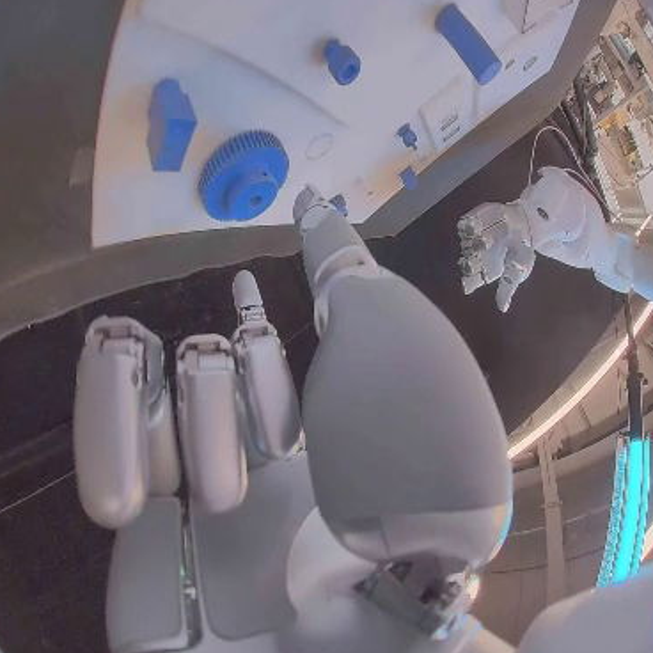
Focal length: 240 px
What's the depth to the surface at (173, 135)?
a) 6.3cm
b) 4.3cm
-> a
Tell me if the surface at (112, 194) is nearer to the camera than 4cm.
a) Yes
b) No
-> b
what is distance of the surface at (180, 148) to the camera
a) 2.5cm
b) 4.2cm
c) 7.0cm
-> c
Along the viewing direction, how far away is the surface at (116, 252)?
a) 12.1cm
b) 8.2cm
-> a
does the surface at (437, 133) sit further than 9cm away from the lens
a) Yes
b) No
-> a
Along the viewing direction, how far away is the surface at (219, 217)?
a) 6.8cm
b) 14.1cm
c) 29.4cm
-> b
